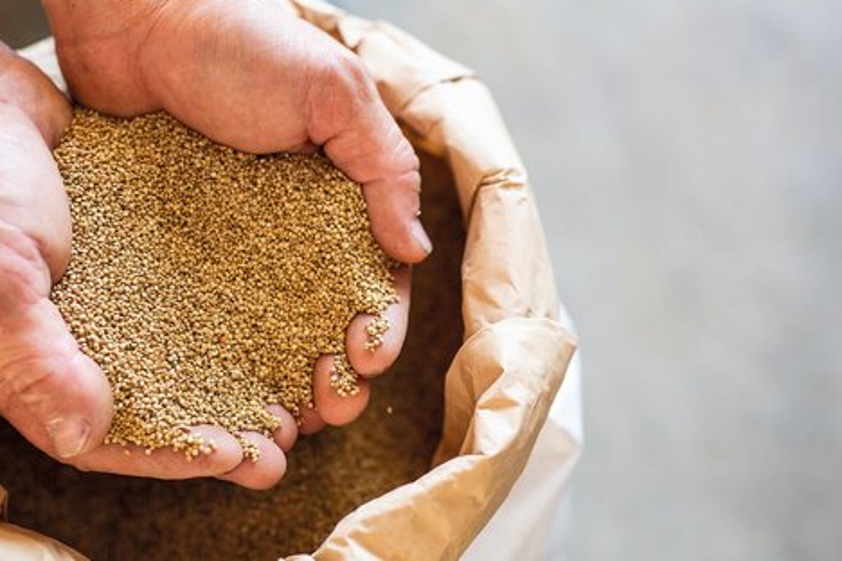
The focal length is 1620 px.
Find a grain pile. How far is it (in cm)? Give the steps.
Position in the image: (211, 276)
Edge pixels: (63, 142), (351, 391)
Size in pixels = sqrt((351 - 63)**2 + (391 - 142)**2) = 381 px
True size ~ 12.0 cm
Depth = focal length * true size / size in pixels = 1620 * 12.0 / 381 = 51.0 cm
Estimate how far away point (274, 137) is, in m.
0.517
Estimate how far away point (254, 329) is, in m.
0.511
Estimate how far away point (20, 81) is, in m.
0.524
